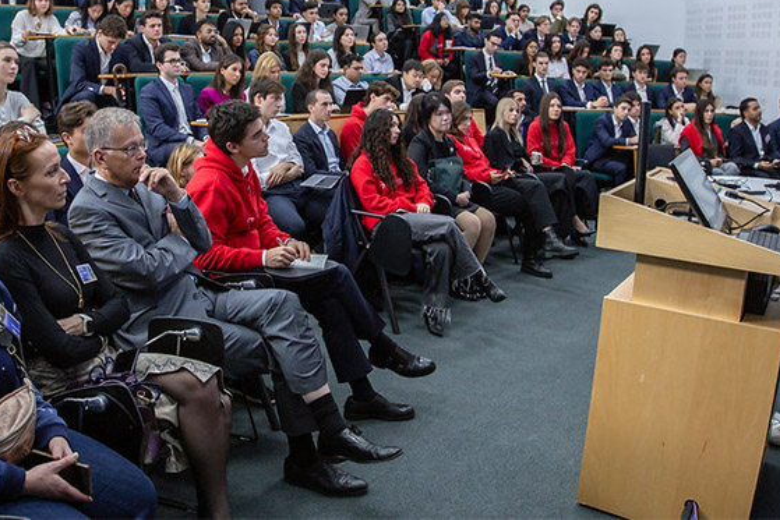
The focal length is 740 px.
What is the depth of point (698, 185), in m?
2.38
